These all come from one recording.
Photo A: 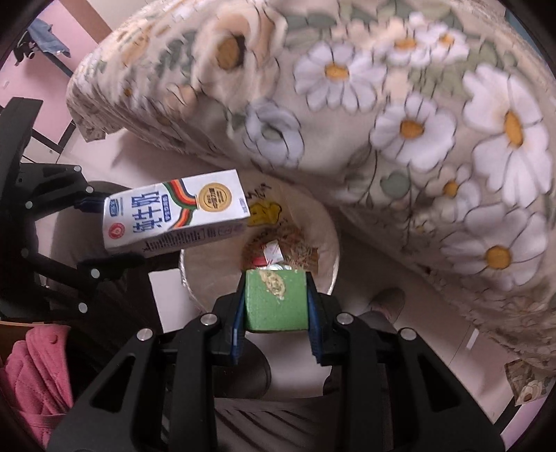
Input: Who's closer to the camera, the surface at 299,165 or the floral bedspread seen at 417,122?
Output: the floral bedspread seen at 417,122
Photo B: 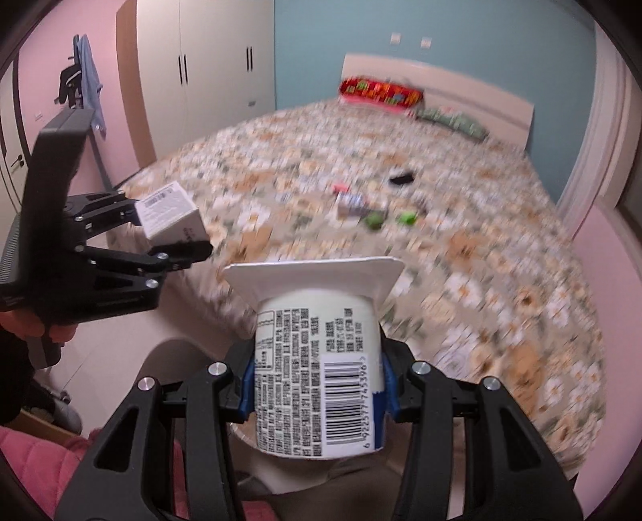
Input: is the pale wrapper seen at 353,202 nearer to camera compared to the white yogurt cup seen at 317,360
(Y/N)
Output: N
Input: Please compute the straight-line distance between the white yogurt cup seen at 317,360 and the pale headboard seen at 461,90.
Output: 2.347 m
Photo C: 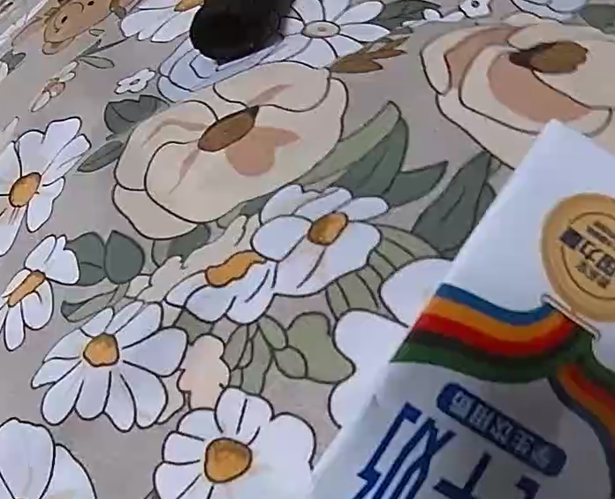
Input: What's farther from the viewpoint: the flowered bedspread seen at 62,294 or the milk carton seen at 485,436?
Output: the flowered bedspread
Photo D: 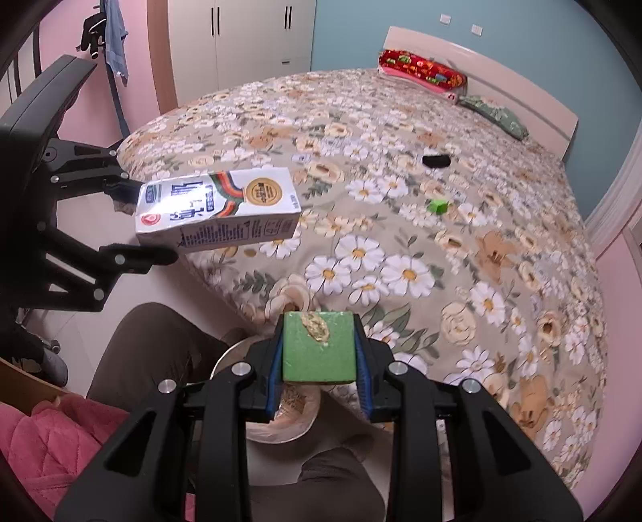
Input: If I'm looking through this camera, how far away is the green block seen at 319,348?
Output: 0.094 m
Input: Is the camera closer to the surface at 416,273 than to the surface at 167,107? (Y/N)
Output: Y
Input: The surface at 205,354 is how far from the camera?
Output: 0.470 m
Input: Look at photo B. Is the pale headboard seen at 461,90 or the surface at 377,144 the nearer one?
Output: the surface at 377,144
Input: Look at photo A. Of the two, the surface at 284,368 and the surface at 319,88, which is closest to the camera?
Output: the surface at 319,88
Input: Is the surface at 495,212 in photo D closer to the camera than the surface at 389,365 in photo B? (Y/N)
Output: N
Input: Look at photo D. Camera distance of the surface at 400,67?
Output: 1.285 m
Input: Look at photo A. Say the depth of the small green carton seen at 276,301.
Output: 0.094 m
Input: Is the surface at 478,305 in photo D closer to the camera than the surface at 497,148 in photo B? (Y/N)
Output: Y
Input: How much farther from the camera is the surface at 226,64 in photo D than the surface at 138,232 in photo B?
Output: 0.938 m
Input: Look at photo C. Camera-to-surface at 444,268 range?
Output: 0.135 m
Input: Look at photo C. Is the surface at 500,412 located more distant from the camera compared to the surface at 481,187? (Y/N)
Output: N
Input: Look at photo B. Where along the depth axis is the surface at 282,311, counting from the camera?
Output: 0.077 m
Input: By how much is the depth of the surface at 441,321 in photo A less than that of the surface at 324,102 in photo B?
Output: 1.348 m
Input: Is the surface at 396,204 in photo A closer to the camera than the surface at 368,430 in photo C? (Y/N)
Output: N
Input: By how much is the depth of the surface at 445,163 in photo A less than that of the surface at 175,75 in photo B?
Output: 1.258 m
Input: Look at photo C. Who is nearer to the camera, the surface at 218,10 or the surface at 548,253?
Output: the surface at 548,253
